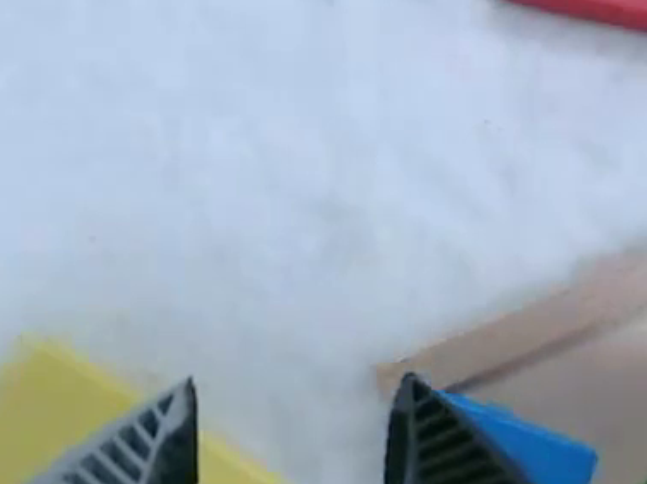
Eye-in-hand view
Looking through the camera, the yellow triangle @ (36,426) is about 171 mm away.
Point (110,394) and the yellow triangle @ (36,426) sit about 19 mm from each other.
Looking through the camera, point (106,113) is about 179 mm away.
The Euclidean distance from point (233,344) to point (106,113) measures 62 mm.
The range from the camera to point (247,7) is 180 mm.
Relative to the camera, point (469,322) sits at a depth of 177 mm.
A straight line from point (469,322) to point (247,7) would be 88 mm long.
